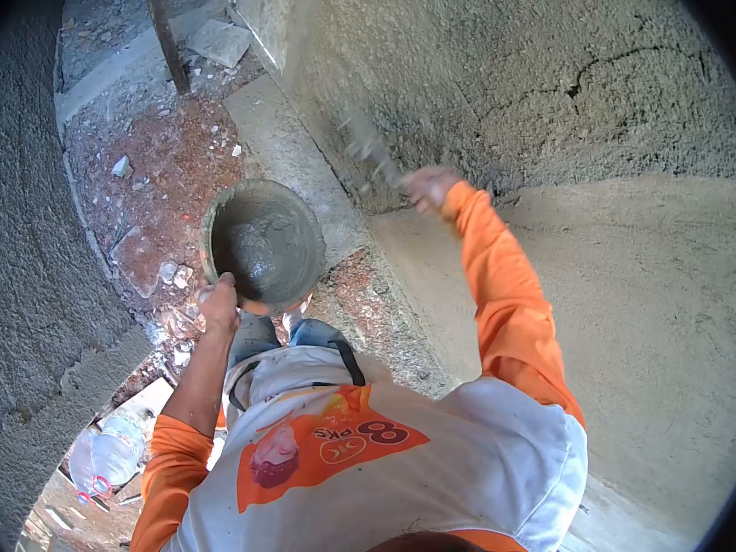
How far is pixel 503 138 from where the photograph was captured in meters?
0.401

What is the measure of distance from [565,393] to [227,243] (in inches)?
25.01

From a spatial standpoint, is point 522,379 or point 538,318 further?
point 538,318

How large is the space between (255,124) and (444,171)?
0.979m

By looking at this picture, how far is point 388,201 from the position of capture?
904mm

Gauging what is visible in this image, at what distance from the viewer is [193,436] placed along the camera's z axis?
263 millimetres

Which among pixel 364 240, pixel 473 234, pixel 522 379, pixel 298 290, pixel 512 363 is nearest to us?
pixel 522 379

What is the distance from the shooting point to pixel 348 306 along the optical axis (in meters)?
1.303

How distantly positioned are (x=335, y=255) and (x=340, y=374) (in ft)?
2.785

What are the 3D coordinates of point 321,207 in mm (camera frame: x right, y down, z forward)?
(-200, -296, 1192)

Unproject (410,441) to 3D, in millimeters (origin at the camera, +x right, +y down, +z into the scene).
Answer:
(40, 147, 220)

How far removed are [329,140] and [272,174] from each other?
29.0 cm

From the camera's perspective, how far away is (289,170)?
1.126m

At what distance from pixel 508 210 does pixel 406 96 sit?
1.055 ft

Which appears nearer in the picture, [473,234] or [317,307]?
[473,234]

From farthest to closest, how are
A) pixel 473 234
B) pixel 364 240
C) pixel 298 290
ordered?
pixel 364 240 → pixel 298 290 → pixel 473 234

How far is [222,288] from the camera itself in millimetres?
370

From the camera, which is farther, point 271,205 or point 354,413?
point 271,205

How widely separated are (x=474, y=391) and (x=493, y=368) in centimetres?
6.0

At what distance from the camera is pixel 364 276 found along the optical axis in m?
1.292

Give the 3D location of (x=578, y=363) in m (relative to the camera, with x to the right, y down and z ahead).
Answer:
(0.471, 0.188, 0.478)

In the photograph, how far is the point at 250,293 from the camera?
1.910ft

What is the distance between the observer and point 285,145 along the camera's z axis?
1089mm
